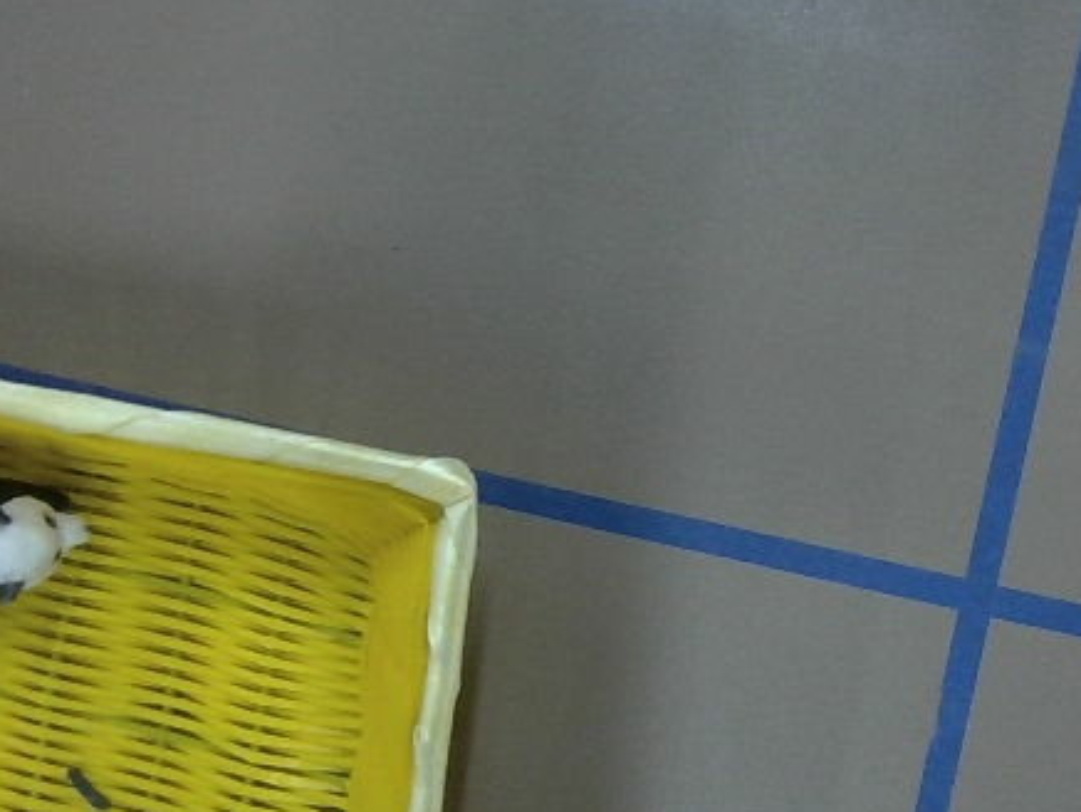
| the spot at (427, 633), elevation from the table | 74 mm |
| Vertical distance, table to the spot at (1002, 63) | 0 mm |
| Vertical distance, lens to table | 355 mm |
